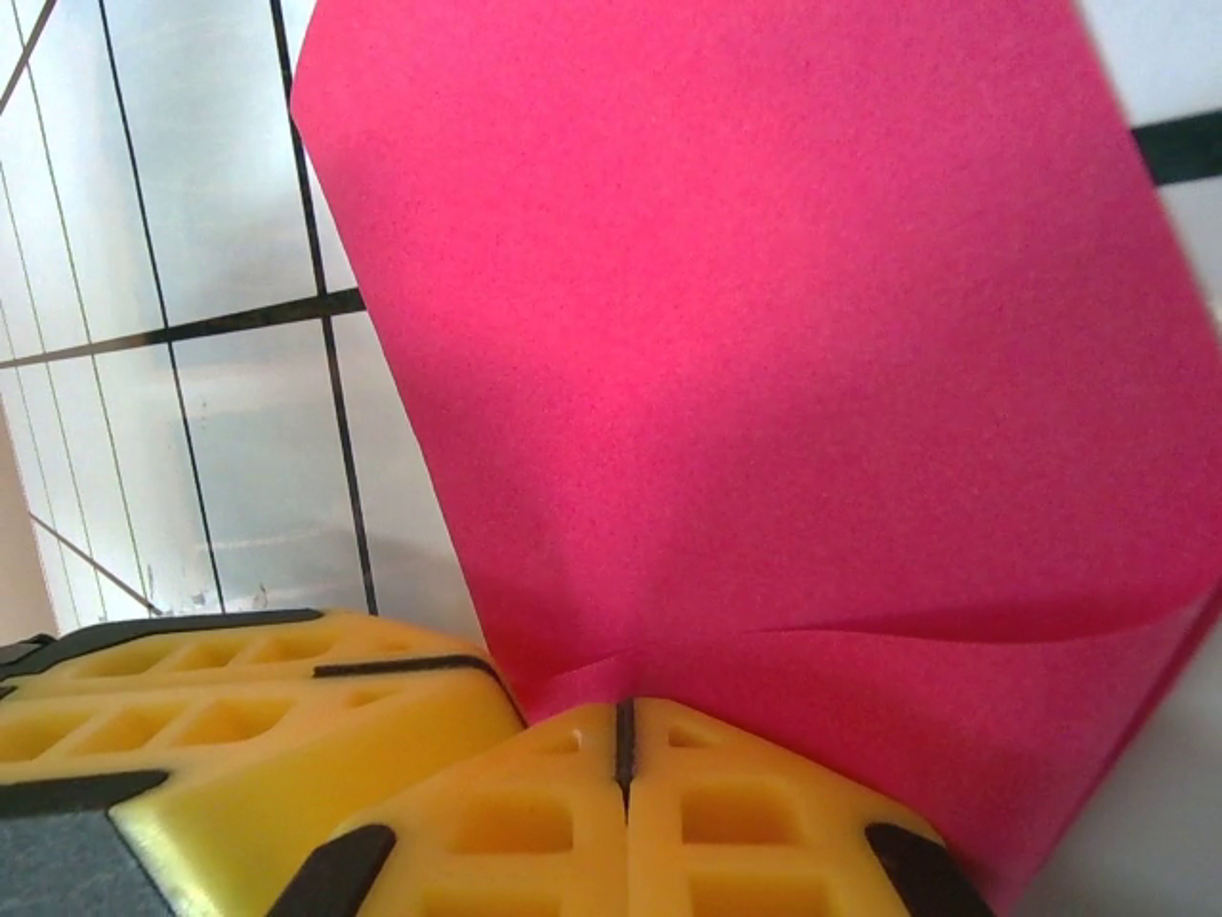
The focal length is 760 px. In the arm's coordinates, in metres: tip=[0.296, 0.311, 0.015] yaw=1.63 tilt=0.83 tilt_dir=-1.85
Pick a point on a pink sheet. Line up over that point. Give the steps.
Pink sheet: pixel (799, 342)
Going straight down, the gripper lands at: (641, 736)
Gap right in the image ~ 0.022 m
Gap up in the image ~ 0.050 m
Image right, in the arm's axes = (cos(yaw), sin(yaw)) = (cos(1.63), sin(1.63)) = (-0.059, 0.998)
Image up, in the arm's axes = (-sin(yaw), cos(yaw)) = (-0.998, -0.059)
Move = gap right * image right + gap up * image up = 0.022 * (-0.059, 0.998) + 0.050 * (-0.998, -0.059) = (-0.051, 0.019) m
Target = tip + move = (0.296, 0.311) + (-0.051, 0.019) = (0.245, 0.330) m
Distance to move = sqrt((-0.051)**2 + 0.019**2) = 0.054 m
Already lined up (within 0.02 m)? 0.054 >= 0.02, so no
